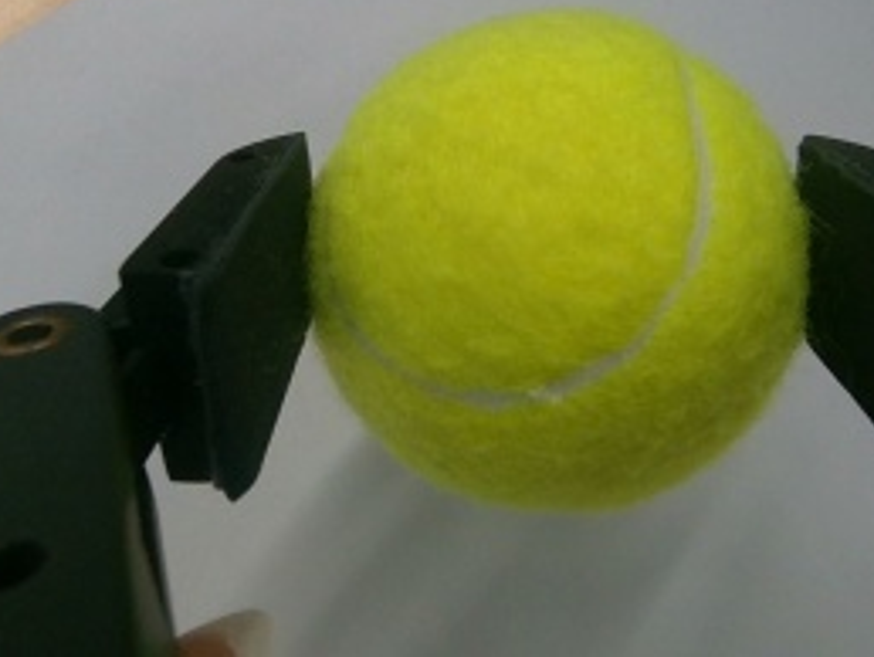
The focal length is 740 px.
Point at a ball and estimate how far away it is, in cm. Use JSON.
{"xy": [557, 259], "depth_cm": 6.6}
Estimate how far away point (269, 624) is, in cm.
13.9
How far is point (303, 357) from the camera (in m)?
0.165
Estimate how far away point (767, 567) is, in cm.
15.4
